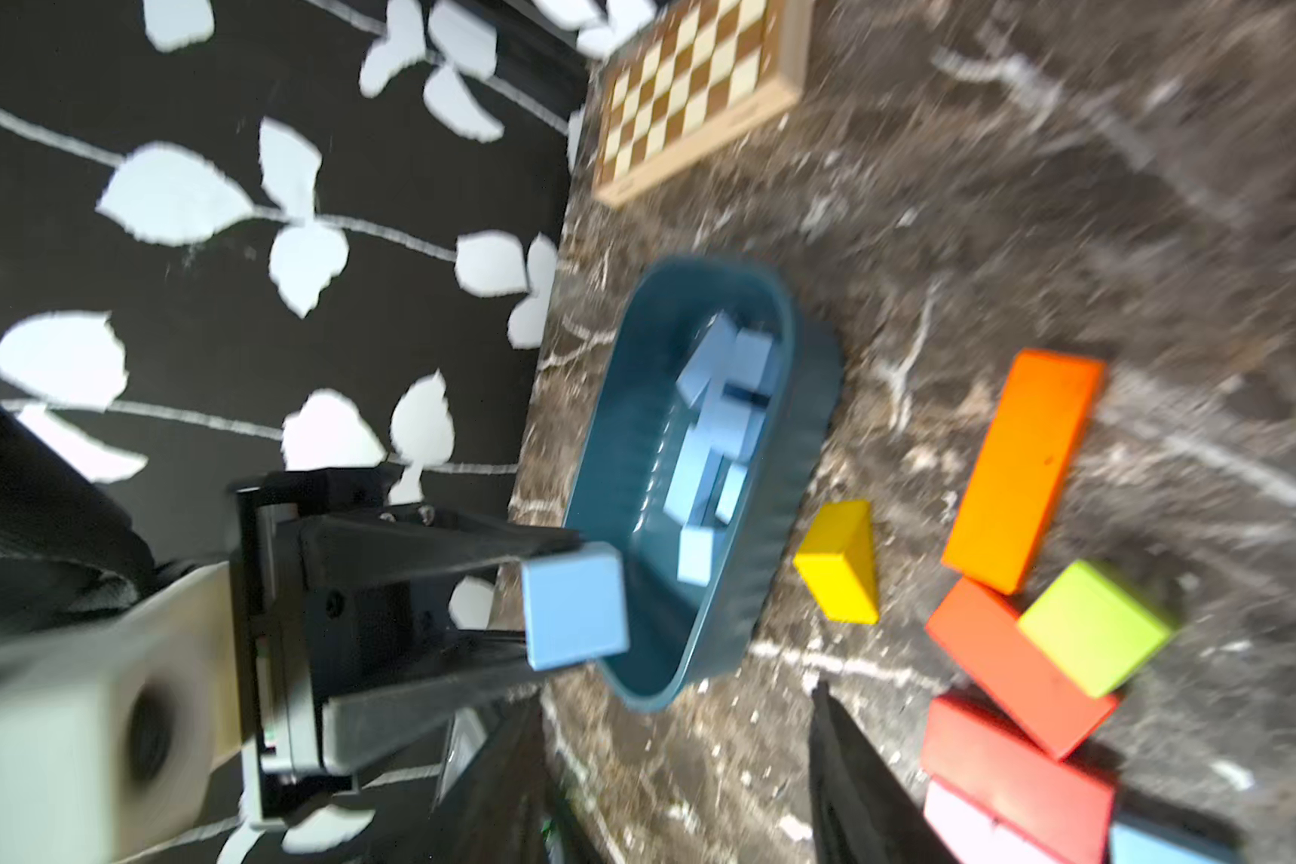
If the cube near (1095,626) is pushed straight away from the light blue block near (577,626), which way does the cube near (1095,626) slide in the image, left or right?
1: left
2: right
=> 2: right
Moving a pointer rightward across the image, is the light blue block near (577,626) reached after the cube near (1095,626)?
1: no
2: yes
=> 1: no
